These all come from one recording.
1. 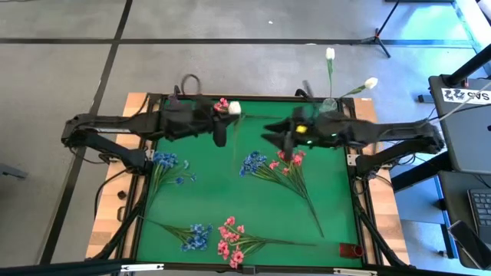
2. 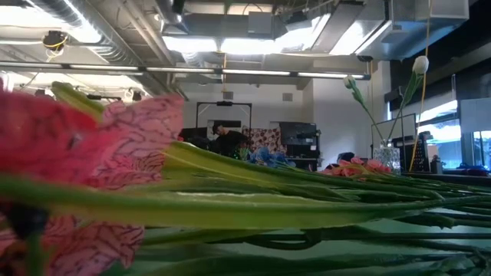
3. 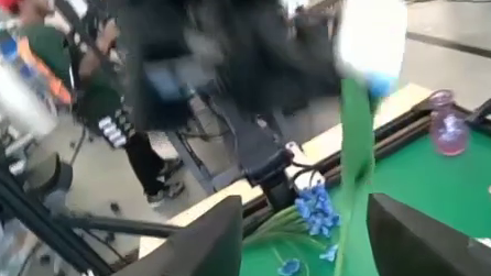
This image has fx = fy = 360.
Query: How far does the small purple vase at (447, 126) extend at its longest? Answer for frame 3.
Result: 11.0 centimeters
